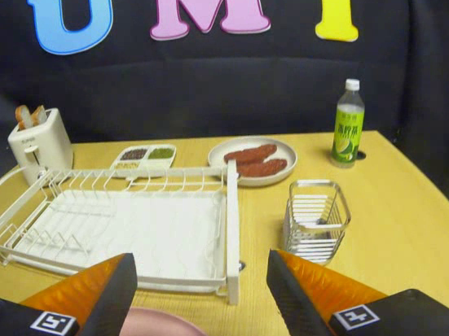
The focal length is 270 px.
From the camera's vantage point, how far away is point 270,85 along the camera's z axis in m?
0.75

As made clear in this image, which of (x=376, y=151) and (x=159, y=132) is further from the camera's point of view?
(x=159, y=132)

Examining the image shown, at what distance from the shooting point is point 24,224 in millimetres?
403

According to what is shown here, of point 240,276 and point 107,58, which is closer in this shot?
point 240,276

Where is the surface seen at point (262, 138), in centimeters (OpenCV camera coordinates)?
(9.5, -8.6, 66.5)

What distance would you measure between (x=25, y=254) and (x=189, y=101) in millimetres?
628

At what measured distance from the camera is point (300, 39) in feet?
2.23

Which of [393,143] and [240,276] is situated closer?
[240,276]

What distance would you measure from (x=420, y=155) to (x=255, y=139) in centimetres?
68.8

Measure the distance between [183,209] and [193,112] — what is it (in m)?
0.42

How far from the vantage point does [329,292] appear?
97 millimetres

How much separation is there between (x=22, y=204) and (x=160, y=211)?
0.26m

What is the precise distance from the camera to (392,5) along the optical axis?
0.61 meters

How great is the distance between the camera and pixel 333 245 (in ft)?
1.02

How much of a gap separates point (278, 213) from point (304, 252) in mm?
131

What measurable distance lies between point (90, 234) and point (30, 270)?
13.7 centimetres

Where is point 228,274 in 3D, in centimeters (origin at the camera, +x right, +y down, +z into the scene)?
(0.6, 12.2, 24.6)

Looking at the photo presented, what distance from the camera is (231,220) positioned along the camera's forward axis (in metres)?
0.28

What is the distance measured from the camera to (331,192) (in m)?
0.48

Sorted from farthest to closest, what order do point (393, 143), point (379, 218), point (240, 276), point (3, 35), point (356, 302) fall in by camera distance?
1. point (393, 143)
2. point (3, 35)
3. point (379, 218)
4. point (240, 276)
5. point (356, 302)

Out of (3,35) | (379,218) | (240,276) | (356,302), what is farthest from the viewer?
(3,35)

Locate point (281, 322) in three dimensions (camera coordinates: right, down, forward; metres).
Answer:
(0.072, 0.212, 0.262)

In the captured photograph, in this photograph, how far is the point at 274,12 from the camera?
0.63 m
